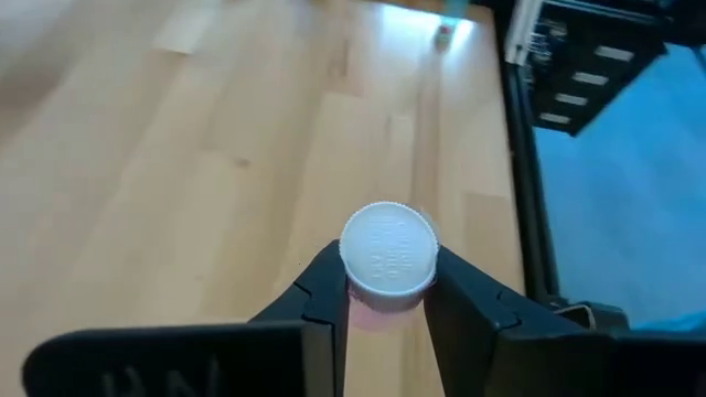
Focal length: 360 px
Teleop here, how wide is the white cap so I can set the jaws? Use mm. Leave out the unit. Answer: 25
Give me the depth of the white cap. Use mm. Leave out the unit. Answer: 95
